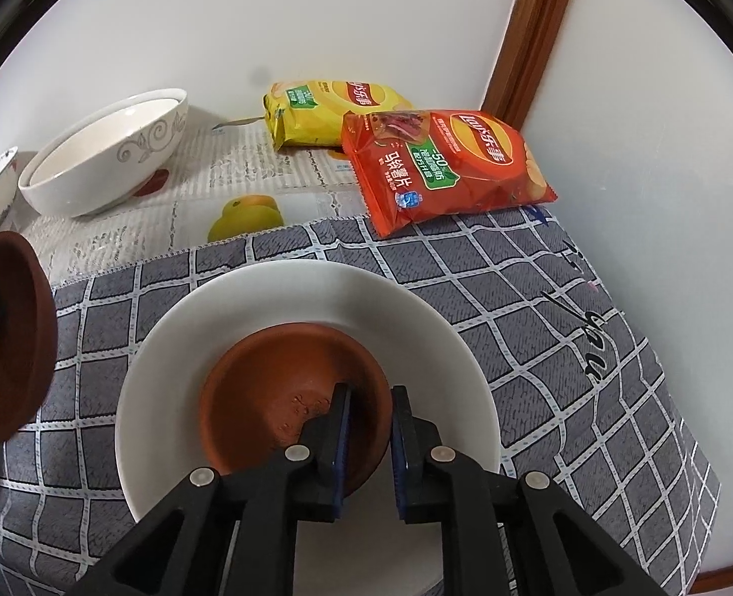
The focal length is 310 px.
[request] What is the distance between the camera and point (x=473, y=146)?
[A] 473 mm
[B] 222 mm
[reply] B
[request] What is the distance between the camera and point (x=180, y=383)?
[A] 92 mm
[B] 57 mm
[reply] A
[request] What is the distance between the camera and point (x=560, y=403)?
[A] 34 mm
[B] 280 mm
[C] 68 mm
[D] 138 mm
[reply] D
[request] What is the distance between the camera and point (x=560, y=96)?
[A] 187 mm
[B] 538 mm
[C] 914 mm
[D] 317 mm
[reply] D
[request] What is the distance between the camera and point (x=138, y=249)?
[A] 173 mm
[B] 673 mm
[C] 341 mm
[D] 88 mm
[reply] A
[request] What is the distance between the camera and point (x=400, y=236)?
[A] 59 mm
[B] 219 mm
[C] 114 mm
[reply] B
